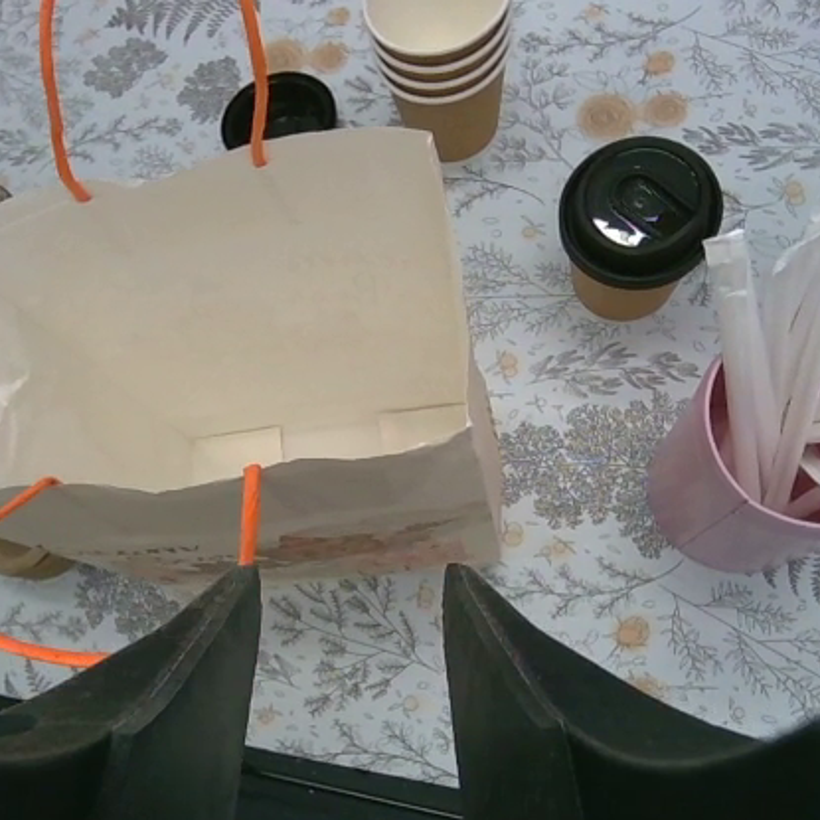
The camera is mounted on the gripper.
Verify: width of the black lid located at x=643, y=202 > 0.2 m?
Nope.
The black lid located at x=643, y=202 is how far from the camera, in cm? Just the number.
42.4
